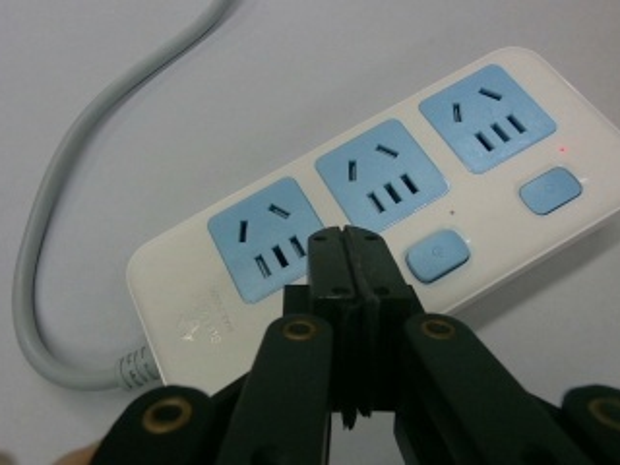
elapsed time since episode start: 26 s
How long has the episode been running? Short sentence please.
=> The episode has been running for 26 seconds.
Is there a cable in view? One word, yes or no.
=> Yes
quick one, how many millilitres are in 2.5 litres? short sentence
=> There are 2500 millilitres in 2.5 litres.
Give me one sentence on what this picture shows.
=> A black gripper is held over a white power strip with blue socket panels, two blue buttons and a thick grey cord, lying on a plain light surface.
Guess how far the spot at x=169, y=95 is from the lens. Answer in a sentence.
=> The z-distance from the camera to the spot at x=169, y=95 is 20.4 centimetres.
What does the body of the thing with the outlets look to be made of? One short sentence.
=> It looks like it's made of hard plastic.
